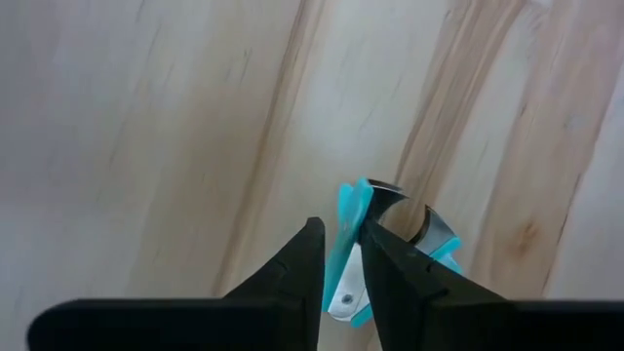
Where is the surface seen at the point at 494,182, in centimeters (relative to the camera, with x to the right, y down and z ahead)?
(9.1, 0.2, 15.9)

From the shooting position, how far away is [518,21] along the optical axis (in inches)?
5.99

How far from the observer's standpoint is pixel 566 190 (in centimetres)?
16.5

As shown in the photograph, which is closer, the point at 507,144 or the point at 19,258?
the point at 19,258

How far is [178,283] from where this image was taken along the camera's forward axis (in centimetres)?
14.1

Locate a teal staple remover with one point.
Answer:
[348,226]

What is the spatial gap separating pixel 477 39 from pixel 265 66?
102 mm

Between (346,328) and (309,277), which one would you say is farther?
(346,328)

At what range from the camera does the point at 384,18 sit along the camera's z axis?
0.469 ft

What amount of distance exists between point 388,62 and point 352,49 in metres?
0.018

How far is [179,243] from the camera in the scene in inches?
5.51

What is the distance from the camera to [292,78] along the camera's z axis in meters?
0.140

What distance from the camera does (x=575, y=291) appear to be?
0.172 meters

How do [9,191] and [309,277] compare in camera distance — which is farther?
[9,191]

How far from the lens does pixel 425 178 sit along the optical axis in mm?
153

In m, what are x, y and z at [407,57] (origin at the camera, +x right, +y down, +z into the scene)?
(0.043, -0.056, 0.146)

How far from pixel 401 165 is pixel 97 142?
134 millimetres

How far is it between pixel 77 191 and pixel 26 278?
0.140 ft
